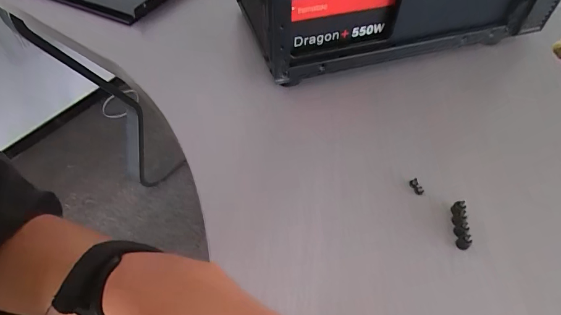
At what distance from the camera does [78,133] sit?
1.20 meters

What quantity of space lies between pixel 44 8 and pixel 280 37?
1.402ft

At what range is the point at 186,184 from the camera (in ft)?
3.85

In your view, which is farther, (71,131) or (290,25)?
(71,131)

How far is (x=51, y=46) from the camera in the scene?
0.71 meters

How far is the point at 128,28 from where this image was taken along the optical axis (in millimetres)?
467

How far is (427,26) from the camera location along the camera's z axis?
15.95 inches

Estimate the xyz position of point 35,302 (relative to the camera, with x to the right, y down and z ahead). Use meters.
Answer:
(-0.169, 0.101, 0.238)

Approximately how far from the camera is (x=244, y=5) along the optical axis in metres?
0.43

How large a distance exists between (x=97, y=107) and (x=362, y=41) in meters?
1.05

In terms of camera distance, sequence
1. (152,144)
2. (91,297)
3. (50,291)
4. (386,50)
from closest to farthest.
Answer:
(91,297) → (50,291) → (386,50) → (152,144)

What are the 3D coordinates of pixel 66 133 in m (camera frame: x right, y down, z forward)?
(-0.749, -0.083, 1.205)

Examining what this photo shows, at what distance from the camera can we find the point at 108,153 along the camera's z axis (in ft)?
3.88

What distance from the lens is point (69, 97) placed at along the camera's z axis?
1.16m

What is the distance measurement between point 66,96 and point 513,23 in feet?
4.09

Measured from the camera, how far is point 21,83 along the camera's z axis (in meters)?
1.16

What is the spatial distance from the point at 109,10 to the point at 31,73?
908 millimetres

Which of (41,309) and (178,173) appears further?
(178,173)

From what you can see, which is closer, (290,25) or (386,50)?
(290,25)

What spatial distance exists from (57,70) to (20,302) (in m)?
1.10

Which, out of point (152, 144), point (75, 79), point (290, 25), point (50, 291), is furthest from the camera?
point (152, 144)

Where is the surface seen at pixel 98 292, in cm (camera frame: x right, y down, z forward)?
(-9.4, 7.0, 17.9)

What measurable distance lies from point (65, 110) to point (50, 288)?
1148 millimetres
